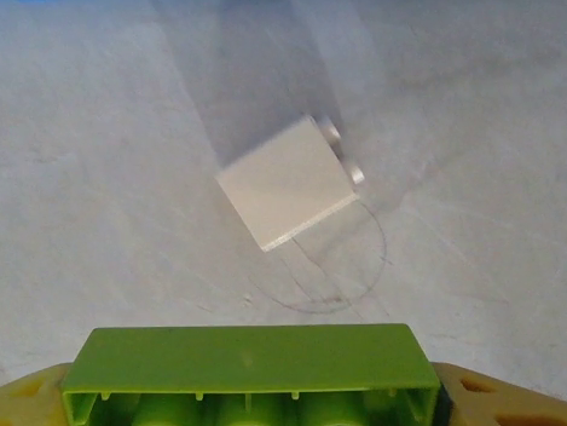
Q: For this image, determine the depth of the surface at (498,149). [inches]
A: roughly 6.7 inches
Q: Between the held green brick @ (249,407) and the surface at (260,16), which is at greater depth?
A: the surface at (260,16)
Q: Is distance camera to the surface at (120,110) smaller than 5 inches?
A: no
Q: Can you tell how much farther the camera is from the surface at (57,139) than from the surface at (116,356)? [inches]
A: roughly 3.7 inches
Q: I want to know how far the surface at (474,168) is from the camera. [inches]
A: roughly 6.8 inches
